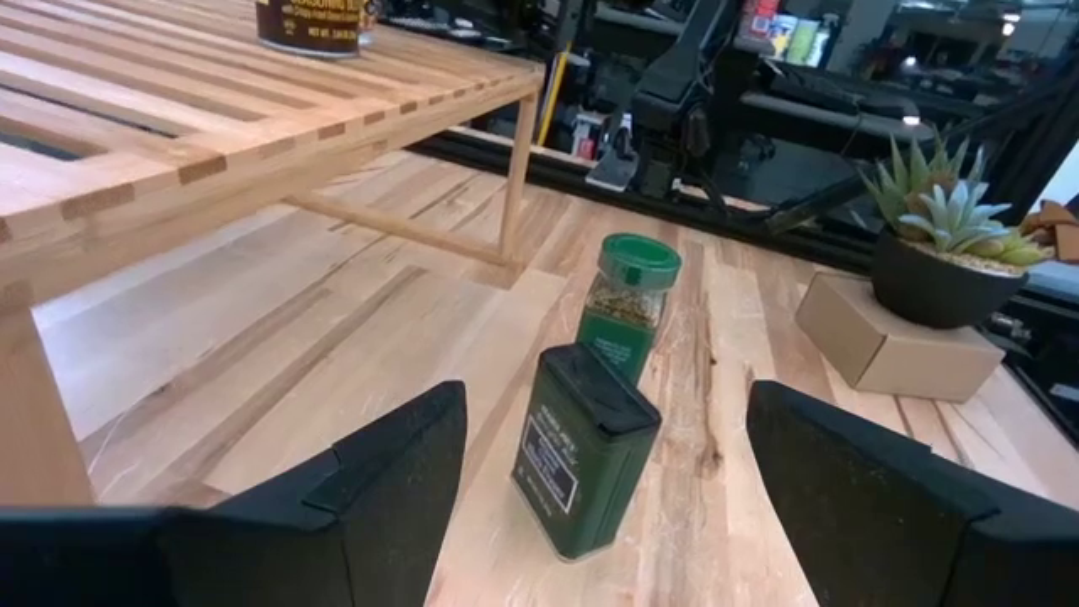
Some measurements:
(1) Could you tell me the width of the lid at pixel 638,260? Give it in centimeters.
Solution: Roughly 4.4 centimeters.
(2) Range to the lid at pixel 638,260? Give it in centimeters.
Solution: Roughly 29.4 centimeters.
